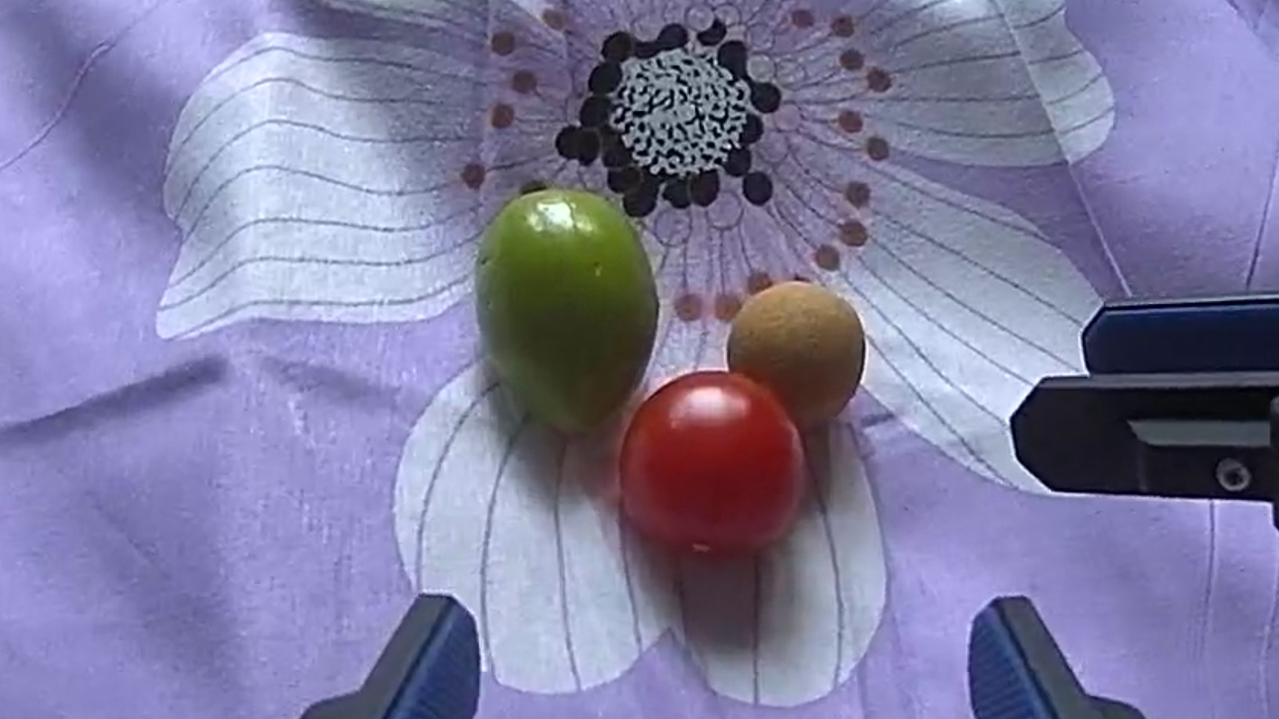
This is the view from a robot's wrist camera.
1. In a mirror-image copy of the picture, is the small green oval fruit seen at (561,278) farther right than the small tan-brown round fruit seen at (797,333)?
yes
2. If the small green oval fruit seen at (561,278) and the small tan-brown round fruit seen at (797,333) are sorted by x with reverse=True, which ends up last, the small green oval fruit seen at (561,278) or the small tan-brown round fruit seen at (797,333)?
the small green oval fruit
